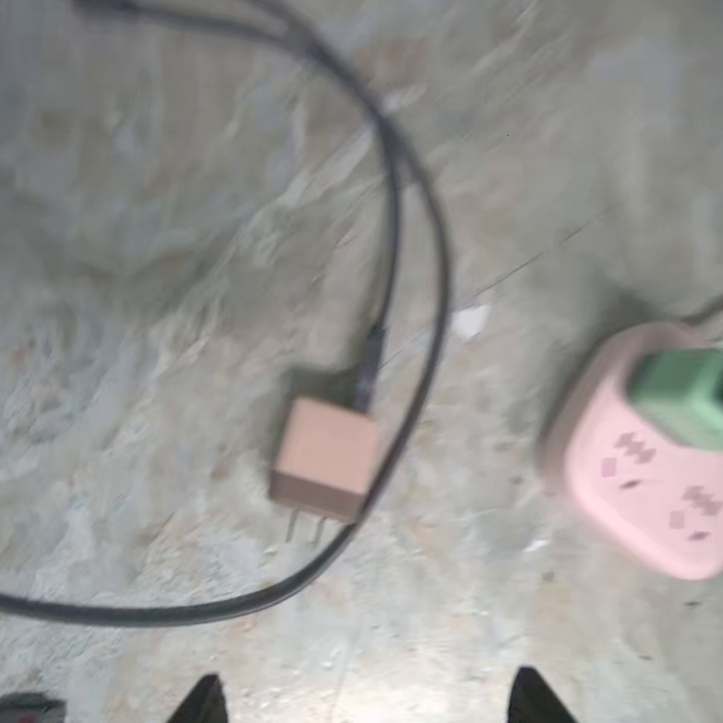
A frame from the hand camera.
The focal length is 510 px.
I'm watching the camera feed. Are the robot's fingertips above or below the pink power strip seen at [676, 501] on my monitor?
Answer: Below.
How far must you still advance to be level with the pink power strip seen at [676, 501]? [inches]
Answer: Roughly 5.1 in.
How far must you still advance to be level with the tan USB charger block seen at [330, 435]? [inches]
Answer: Roughly 5.0 in.
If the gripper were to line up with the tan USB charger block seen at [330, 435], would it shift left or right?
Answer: Left.
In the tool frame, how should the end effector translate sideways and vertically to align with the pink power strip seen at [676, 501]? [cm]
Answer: Right by 14.5 cm and down by 5.9 cm.
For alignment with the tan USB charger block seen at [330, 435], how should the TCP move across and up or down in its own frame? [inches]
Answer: Left by 0.6 in and down by 1.0 in.
